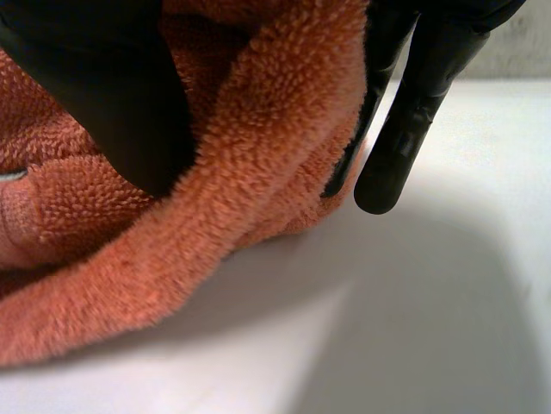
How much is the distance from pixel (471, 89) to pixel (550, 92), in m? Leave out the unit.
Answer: 0.083
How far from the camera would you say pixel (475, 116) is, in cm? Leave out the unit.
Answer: 30.1
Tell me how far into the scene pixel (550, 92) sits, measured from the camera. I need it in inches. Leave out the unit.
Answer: 15.2
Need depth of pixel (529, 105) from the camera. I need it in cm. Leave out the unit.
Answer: 33.2
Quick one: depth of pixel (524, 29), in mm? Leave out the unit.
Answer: 471
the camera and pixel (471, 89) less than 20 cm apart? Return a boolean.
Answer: False
